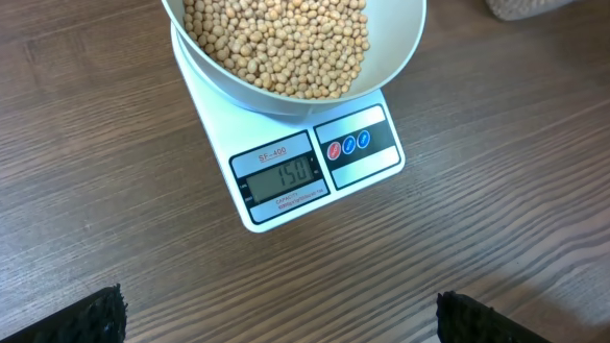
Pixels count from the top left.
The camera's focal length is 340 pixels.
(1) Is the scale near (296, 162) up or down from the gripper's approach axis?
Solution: It's down.
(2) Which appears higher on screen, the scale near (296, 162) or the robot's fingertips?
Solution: The scale near (296, 162) is higher in the 2D image.
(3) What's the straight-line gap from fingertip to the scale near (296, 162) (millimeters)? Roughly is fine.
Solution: Close to 180 millimeters.
